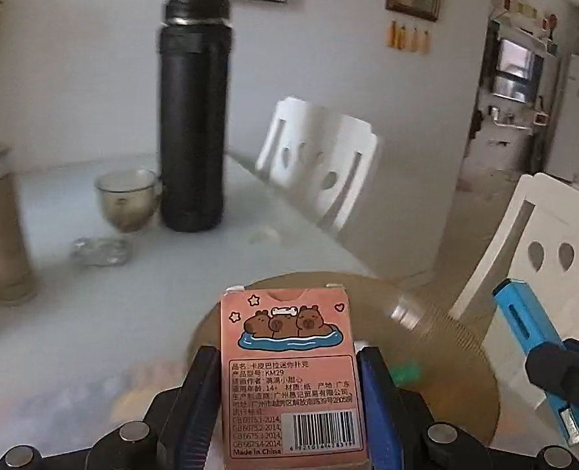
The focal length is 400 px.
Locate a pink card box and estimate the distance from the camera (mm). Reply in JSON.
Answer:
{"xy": [291, 379], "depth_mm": 98}

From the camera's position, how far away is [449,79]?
4.601 feet

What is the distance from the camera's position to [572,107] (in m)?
4.016

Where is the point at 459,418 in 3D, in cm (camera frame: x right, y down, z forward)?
(14.9, 15.7, 29.7)

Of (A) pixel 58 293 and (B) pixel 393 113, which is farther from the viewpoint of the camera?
(B) pixel 393 113

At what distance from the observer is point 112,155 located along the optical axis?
0.930 m

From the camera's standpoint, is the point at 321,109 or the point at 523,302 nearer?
the point at 523,302

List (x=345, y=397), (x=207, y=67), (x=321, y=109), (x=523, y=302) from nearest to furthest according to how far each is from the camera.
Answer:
(x=345, y=397), (x=523, y=302), (x=207, y=67), (x=321, y=109)

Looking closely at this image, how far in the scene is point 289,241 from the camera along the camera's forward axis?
2.098ft

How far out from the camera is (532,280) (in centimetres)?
62.9

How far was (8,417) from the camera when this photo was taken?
273mm

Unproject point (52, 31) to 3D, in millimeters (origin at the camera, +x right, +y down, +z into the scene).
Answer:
(-535, -472, 699)

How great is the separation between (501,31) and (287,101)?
3645mm

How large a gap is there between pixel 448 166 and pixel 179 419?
1.762 metres

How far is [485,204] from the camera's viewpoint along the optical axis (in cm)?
338.4

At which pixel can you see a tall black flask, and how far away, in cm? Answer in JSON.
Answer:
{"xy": [192, 107], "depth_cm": 52.3}

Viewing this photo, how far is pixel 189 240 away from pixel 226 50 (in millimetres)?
291

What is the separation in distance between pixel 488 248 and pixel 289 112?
0.558 metres

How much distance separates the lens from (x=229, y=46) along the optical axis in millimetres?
510

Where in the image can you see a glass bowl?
(125,202)
